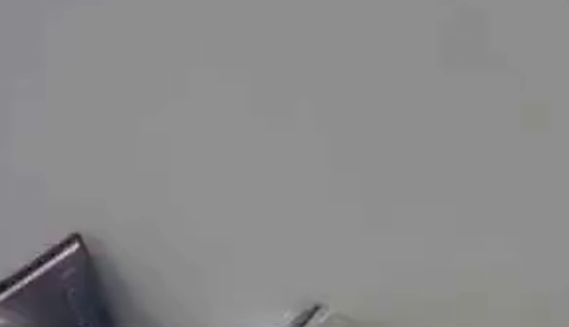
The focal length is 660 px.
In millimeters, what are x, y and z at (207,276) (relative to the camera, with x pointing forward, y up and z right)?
(794, -134, -88)

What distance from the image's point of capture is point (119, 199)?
2.680 ft

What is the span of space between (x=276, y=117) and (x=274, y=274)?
0.587ft

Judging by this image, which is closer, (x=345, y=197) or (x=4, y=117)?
(x=345, y=197)

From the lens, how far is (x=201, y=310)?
0.805 meters

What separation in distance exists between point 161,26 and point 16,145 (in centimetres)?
24.1

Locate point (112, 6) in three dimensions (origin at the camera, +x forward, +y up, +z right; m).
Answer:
(0.775, 0.164, -0.177)

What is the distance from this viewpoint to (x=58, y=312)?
33.17 inches

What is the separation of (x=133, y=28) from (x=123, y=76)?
0.053 metres

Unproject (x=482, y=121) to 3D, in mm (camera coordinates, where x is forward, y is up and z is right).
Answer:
(644, 43, 199)

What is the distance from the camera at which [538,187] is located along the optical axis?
2.077 ft

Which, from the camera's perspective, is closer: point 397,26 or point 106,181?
point 397,26

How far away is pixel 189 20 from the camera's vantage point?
744 millimetres

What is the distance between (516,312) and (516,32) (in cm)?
29.1

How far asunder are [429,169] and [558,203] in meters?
0.138

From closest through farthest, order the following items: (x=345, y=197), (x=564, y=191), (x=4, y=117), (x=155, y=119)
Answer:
(x=564, y=191) < (x=345, y=197) < (x=155, y=119) < (x=4, y=117)

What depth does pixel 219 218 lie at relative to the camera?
774 mm

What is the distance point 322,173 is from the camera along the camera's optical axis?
0.718 meters

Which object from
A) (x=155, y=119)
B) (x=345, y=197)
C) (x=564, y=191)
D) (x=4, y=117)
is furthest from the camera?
(x=4, y=117)

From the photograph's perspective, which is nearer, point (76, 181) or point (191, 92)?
point (191, 92)

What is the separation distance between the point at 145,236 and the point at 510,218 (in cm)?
42.6

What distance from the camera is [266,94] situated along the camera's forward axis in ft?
2.385

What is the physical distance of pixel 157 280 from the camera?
0.819 metres
